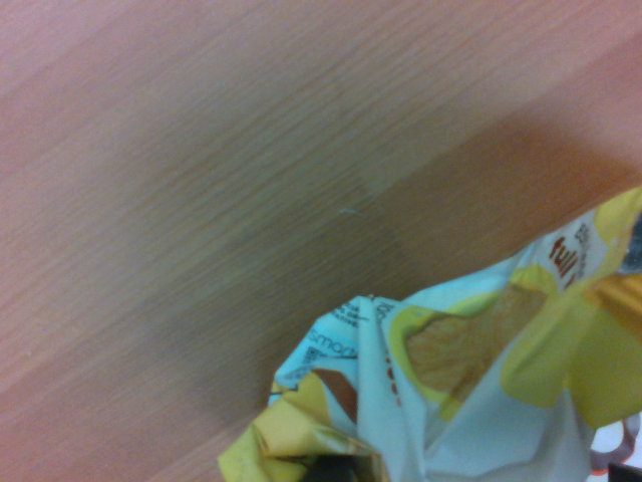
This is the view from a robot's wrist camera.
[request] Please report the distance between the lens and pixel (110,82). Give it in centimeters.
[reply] About 12.3 centimeters from the camera.
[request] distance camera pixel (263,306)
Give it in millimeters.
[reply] 136 millimeters, roughly.
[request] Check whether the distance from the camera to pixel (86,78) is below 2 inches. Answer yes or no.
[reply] no
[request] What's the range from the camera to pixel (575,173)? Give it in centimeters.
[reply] Approximately 13.5 centimeters.
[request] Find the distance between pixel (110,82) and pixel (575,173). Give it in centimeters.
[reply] 10.0 centimeters
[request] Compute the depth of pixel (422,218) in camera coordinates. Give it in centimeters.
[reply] Approximately 13.4 centimeters.
